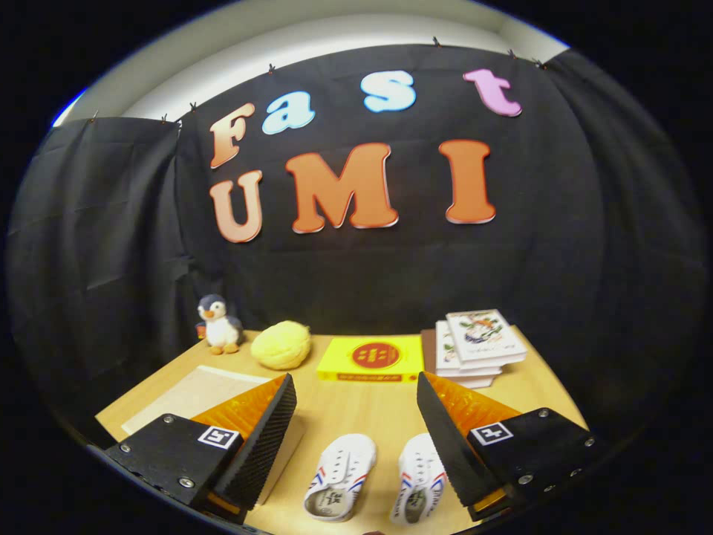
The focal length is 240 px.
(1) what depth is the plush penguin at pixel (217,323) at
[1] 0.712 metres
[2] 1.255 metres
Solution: 1
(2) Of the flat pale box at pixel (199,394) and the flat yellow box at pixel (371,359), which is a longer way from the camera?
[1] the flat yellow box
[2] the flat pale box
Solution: 1
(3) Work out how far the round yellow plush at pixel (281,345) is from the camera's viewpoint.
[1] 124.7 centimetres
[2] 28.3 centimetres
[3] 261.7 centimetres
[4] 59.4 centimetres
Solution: 4
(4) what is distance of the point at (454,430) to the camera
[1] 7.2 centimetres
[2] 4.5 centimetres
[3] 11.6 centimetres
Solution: 1
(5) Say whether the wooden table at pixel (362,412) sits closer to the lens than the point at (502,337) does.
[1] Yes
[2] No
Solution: 1
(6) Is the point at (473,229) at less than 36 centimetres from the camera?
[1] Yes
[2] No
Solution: 2
